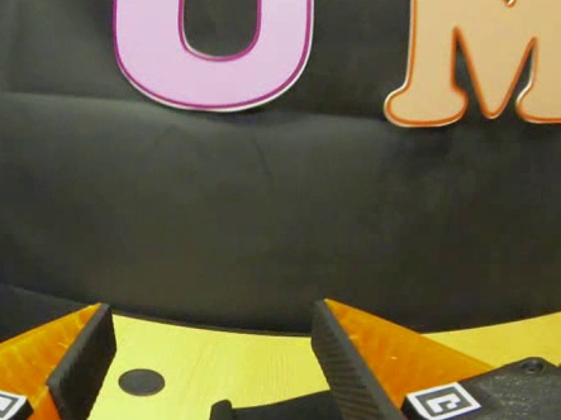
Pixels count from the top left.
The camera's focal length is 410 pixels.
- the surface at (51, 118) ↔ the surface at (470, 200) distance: 57.5 cm
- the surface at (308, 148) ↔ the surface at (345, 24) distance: 17.5 cm
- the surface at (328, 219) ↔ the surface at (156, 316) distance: 29.1 cm
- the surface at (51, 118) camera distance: 46.3 cm
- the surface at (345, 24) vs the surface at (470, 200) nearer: the surface at (345, 24)
